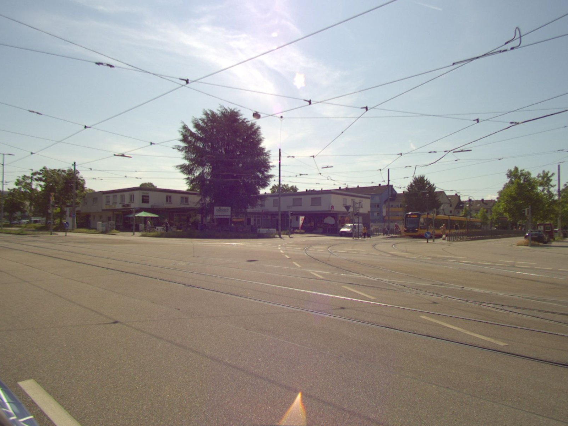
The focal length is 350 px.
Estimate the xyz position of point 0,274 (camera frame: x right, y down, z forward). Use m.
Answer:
(-8.05, 1.69, 9.93)

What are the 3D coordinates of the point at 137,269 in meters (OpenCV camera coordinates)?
(-4.84, 1.82, 11.60)

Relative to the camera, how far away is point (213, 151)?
4982 cm

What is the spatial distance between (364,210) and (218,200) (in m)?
28.7

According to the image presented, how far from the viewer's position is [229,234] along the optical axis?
42660 mm

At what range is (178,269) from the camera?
11764mm

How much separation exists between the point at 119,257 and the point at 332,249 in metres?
13.9

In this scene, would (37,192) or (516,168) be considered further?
(37,192)

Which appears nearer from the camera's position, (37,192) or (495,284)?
(495,284)

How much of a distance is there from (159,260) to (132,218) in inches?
1632

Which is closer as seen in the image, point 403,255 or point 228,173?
point 403,255

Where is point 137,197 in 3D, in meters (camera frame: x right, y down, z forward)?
(-23.44, -2.46, 56.27)

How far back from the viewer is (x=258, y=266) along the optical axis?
12996mm

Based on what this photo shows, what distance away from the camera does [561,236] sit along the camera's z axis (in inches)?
2230

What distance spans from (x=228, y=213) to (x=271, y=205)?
16.2 metres

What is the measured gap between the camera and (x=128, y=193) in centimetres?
5848

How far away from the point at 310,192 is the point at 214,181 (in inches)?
1056

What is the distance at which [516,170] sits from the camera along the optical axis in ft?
116

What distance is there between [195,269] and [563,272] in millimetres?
13317

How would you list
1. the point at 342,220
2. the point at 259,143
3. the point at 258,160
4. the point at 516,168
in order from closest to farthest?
the point at 516,168 → the point at 258,160 → the point at 259,143 → the point at 342,220

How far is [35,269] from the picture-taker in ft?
35.9

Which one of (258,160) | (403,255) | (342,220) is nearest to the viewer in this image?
(403,255)

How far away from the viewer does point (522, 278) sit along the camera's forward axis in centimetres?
1138
